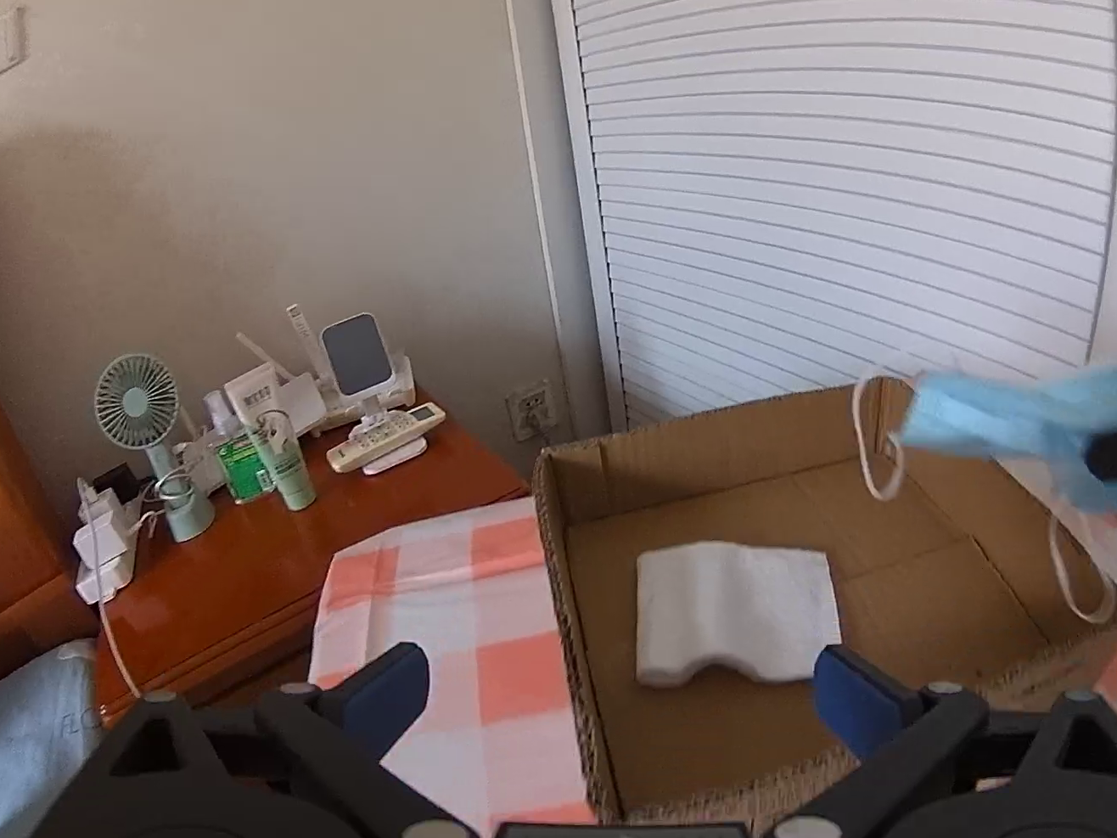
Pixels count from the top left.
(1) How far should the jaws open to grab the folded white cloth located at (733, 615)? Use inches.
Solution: Approximately 4.3 in.
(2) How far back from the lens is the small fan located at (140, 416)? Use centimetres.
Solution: 52.3 cm.
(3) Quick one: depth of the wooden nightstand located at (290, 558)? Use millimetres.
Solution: The camera is 540 mm from the wooden nightstand located at (290, 558).
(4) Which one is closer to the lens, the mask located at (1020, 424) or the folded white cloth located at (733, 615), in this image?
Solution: The mask, I think.
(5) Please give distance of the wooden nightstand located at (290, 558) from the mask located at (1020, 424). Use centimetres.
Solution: Estimated: 57.8 cm.
